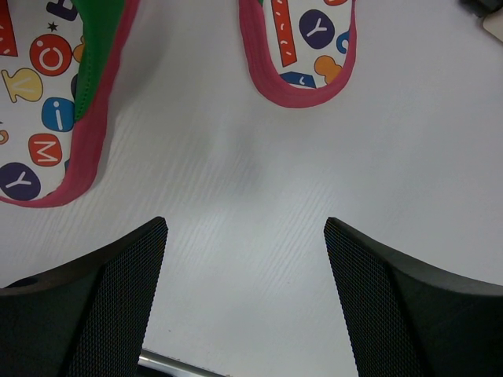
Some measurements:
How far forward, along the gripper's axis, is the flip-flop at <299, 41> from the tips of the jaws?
Around 13.3 cm forward.
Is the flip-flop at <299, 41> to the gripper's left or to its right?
It's right for the flip-flop at <299, 41>.
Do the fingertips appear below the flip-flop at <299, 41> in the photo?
Yes.
